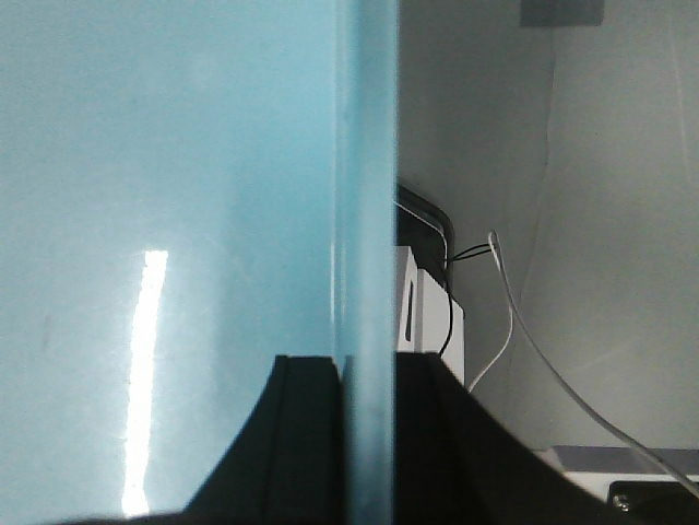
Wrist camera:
estimated depth of the blue wall at (164, 219)	156 millimeters
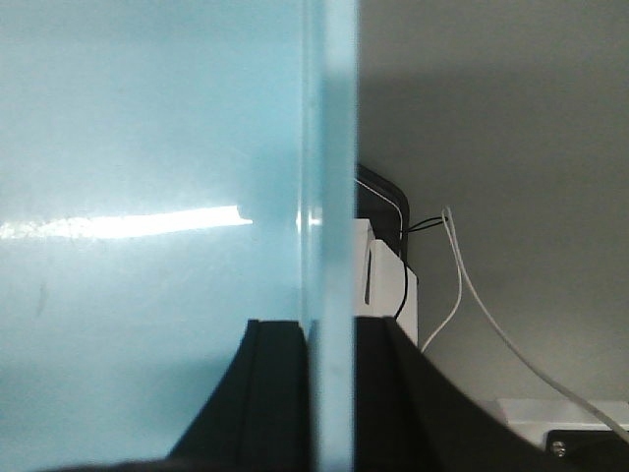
estimated depth of pixel (548, 313)	1013 millimeters
